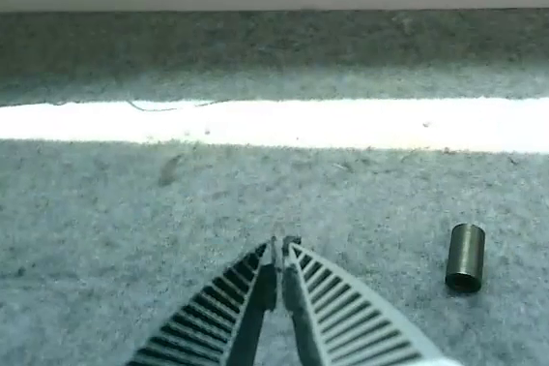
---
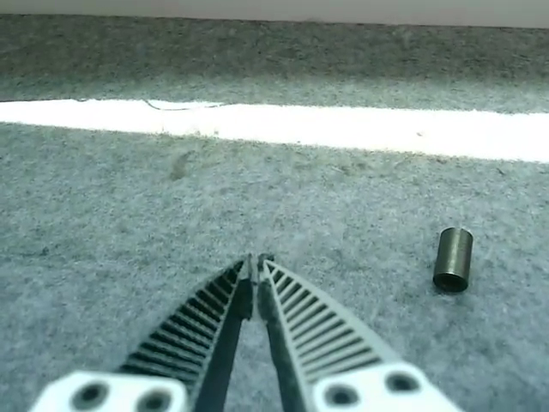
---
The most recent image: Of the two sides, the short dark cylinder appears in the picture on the right.
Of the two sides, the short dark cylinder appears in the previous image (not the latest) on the right.
